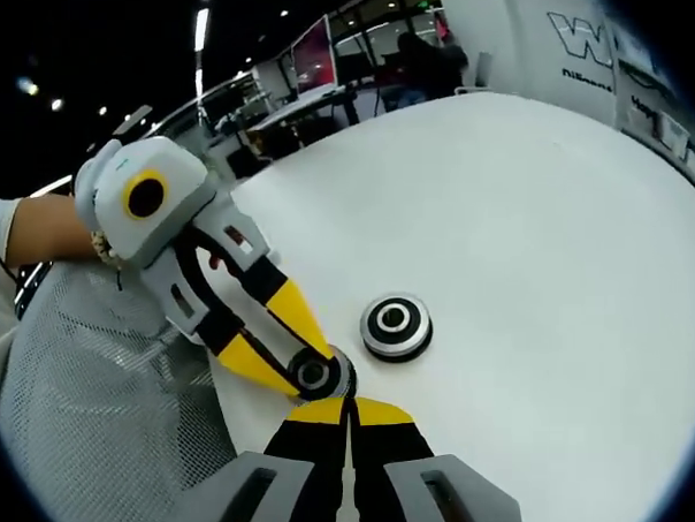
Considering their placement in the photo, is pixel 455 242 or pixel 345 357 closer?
pixel 345 357

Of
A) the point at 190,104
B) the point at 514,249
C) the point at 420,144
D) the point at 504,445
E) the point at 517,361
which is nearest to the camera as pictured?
the point at 504,445

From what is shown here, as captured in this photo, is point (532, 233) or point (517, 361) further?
point (532, 233)

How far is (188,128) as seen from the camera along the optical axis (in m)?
3.369

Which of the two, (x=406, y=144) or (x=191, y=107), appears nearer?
(x=406, y=144)

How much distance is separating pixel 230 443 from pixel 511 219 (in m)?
0.309

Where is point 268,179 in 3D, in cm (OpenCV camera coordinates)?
(-16.1, -16.9, 46.2)

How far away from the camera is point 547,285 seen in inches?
5.22

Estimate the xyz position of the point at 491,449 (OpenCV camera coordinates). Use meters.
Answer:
(0.075, 0.096, 0.080)

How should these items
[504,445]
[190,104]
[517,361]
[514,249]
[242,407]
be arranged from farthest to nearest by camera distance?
[190,104] > [514,249] > [242,407] > [517,361] > [504,445]

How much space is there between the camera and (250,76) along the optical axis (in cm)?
328.7

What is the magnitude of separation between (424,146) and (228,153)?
337.3cm

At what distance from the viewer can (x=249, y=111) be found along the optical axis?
282.1 centimetres

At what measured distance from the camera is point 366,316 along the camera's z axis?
0.484ft

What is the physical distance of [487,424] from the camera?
92 mm

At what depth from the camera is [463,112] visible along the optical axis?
1.566ft

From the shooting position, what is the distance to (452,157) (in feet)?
0.990

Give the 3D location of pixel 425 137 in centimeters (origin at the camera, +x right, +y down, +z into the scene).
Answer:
(13.8, -22.4, 38.3)

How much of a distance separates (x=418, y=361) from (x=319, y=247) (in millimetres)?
149

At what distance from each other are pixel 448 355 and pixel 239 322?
0.129 meters

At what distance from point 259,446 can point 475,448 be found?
0.435 feet

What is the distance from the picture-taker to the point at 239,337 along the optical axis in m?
0.118

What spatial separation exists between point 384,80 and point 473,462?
219.2 cm
